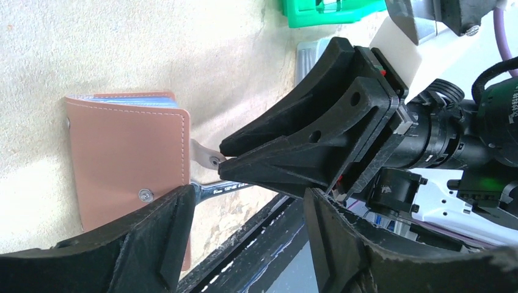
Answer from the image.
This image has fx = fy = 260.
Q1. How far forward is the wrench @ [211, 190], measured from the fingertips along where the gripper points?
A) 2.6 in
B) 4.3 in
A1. A)

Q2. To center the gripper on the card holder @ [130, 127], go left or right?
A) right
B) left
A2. B)

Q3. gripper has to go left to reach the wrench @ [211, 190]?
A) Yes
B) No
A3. A)

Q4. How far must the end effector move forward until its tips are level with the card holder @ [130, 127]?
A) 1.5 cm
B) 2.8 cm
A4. B)

